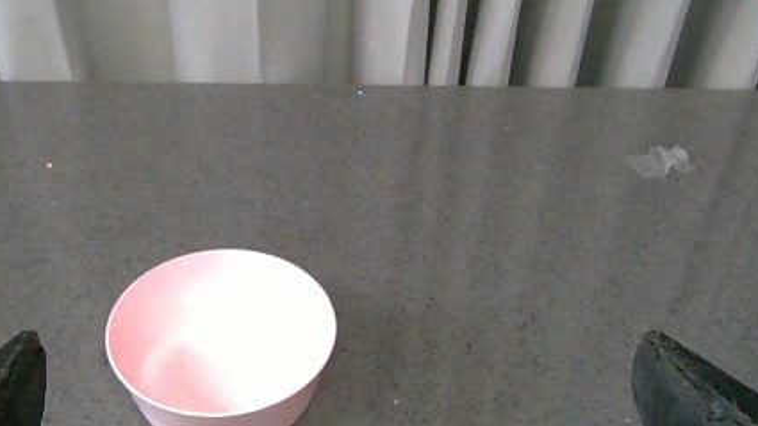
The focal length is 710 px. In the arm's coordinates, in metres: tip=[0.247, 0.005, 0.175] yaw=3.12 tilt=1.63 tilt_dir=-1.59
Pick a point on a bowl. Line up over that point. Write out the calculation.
Bowl: at (222, 353)
Spot straight below the gripper: below the picture
Offset right in the picture ≈ -0.048 m
Offset up in the picture ≈ 0.243 m
Picture right, in the arm's axes = (cos(yaw), sin(yaw)) = (cos(3.12), sin(3.12)) = (-1.000, 0.022)
Picture up, in the arm's axes = (-sin(yaw), cos(yaw)) = (-0.022, -1.000)
Move = offset right × picture right + offset up × picture up = -0.048 × (-1.000, 0.022) + 0.243 × (-0.022, -1.000) = (0.043, -0.244) m
Target = tip + move = (0.247, 0.005) + (0.043, -0.244) = (0.290, -0.239) m
Length of the move = √(0.043² + (-0.244)²) = 0.248 m
Lined up before moving (within 0.02 m)? 0.248 ≥ 0.02, so no
